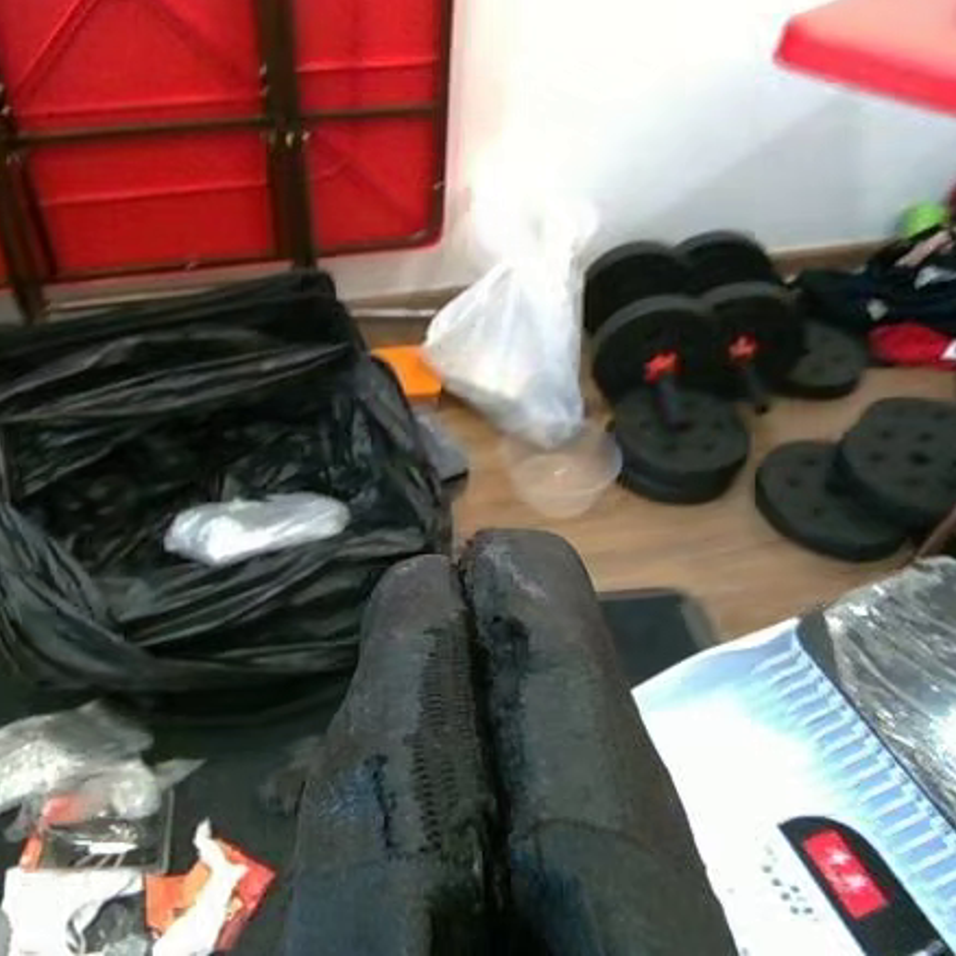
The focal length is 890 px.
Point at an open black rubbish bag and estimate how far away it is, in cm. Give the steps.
Position in the image: (166, 496)
Endpoints: (156, 302), (229, 703)
Span in pixels = √((229 - 156)² + (703 - 302)²) = 408 px
Physical span ≈ 48.0 cm
Depth = focal length · physical span / span in pixels = 890 · 48.0 / 408 = 104.7 cm
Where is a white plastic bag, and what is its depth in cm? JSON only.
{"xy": [516, 343], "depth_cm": 135.8}
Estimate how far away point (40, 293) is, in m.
1.292
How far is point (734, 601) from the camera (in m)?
1.159
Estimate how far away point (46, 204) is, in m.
1.258
